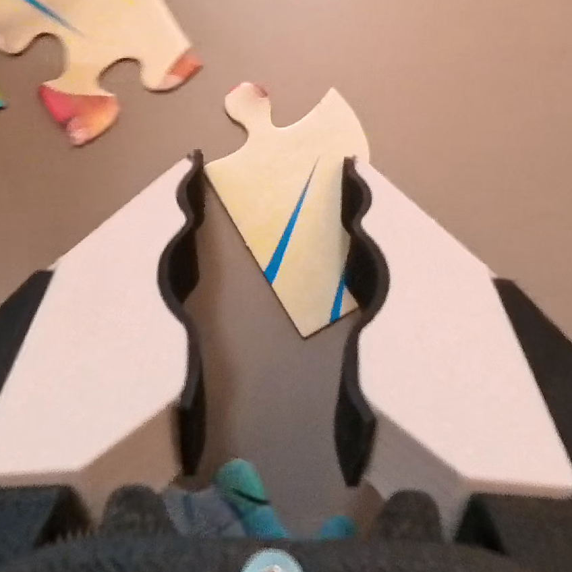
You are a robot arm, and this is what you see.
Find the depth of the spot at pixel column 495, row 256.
around 0.156 m
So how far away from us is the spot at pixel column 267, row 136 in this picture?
around 0.152 m
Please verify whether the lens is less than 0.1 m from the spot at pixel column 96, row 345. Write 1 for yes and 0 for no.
1
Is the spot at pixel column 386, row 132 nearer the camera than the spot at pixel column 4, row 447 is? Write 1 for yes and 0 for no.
0
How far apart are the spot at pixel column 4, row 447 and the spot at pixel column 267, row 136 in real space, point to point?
around 0.109 m
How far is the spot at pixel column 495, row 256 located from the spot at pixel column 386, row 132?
around 0.047 m
